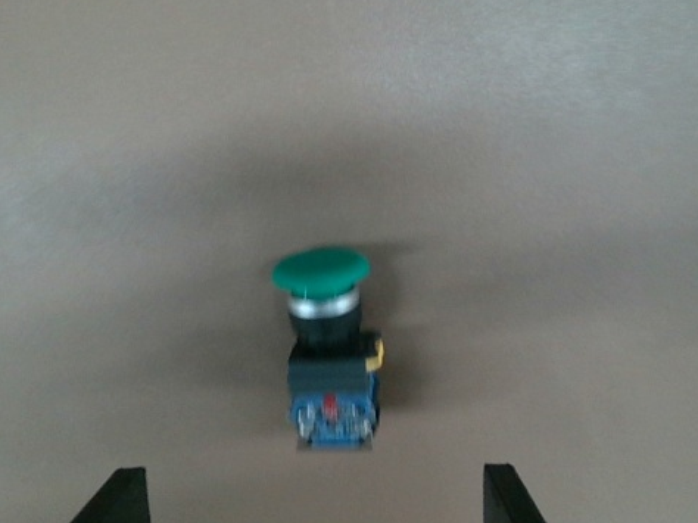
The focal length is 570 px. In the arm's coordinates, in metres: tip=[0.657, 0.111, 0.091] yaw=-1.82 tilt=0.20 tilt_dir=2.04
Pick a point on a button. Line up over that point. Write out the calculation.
Button: pixel (326, 349)
Going straight down, the gripper lands at: (351, 374)
Gap right in the image ≈ -0.012 m
Gap up in the image ≈ 0.006 m
Image right, in the arm's axes = (cos(yaw), sin(yaw)) = (cos(-1.82), sin(-1.82)) = (-0.247, -0.969)
Image up, in the arm's axes = (-sin(yaw), cos(yaw)) = (0.969, -0.247)
Move = gap right * image right + gap up * image up = -0.012 * (-0.247, -0.969) + 0.006 * (0.969, -0.247) = (0.009, 0.010) m
Goal = tip + move = (0.657, 0.111) + (0.009, 0.010) = (0.666, 0.121) m
Distance to move = sqrt(0.009^2 + 0.010^2) = 0.013 m
Lined up before the move (within 0.02 m)? 0.013 < 0.02, so yes
